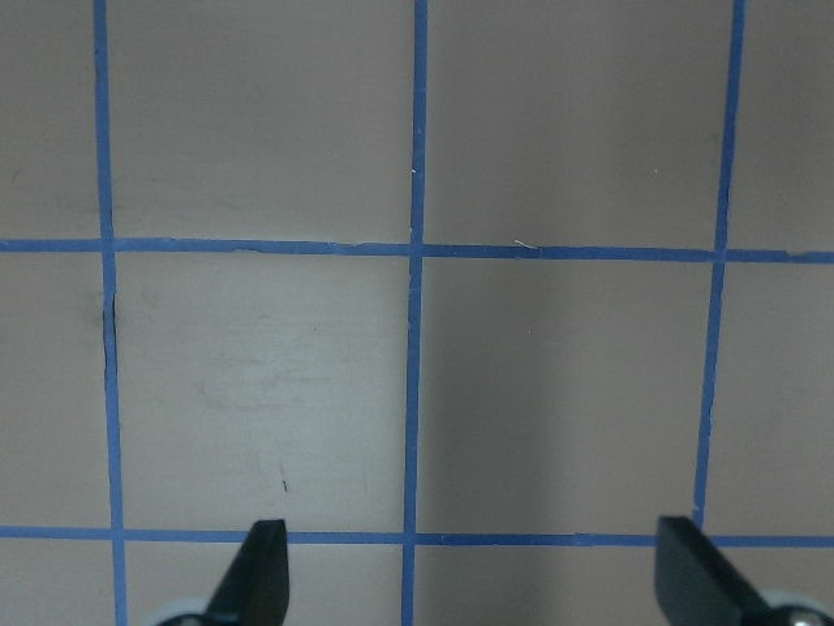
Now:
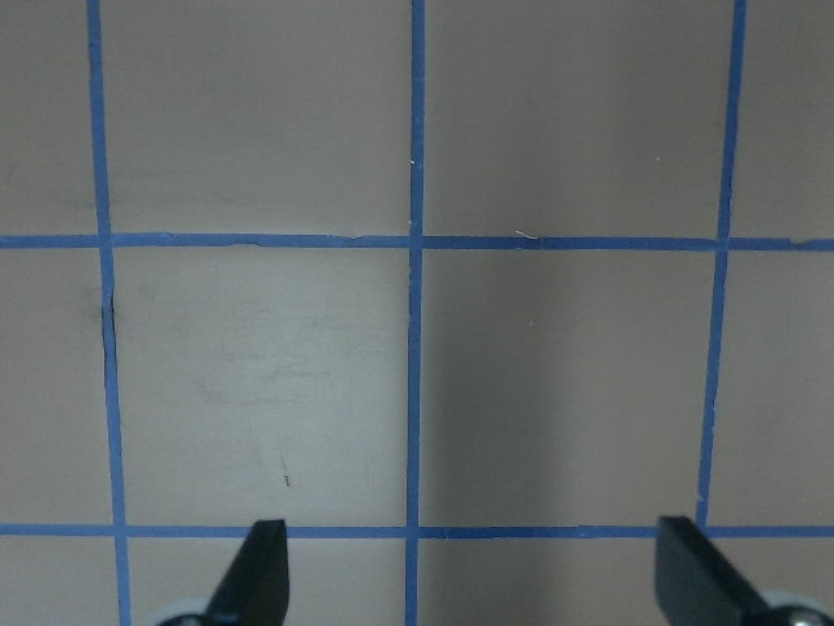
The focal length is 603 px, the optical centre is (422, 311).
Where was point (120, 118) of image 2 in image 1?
[124, 124]
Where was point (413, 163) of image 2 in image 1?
[414, 172]
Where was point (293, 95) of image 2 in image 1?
[296, 104]
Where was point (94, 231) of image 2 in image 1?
[97, 236]
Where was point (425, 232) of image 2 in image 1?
[425, 241]
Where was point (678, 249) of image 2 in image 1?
[675, 260]
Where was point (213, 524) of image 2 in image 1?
[210, 529]
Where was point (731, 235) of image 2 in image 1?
[728, 247]
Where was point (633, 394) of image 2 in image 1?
[631, 403]
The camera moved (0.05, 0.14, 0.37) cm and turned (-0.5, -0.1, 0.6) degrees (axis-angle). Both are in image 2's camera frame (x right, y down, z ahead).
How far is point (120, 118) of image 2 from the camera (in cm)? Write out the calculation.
In image 1: (124, 124)
Lens distortion: small
Without the rotation = (124, 124) rotated by (0.5, 0.1, -0.6) degrees = (123, 122)
Disparity in y = 122 - 118 = 4 px, too small to triangulate
Depth ≈ 45.4 cm
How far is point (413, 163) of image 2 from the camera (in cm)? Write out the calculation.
In image 1: (414, 172)
Lens distortion: small
Without the rotation = (414, 172) rotated by (0.5, 0.1, -0.6) degrees = (414, 167)
Disparity in y = 167 - 163 = 4 px, too small to triangulate
Depth ≈ 46.1 cm
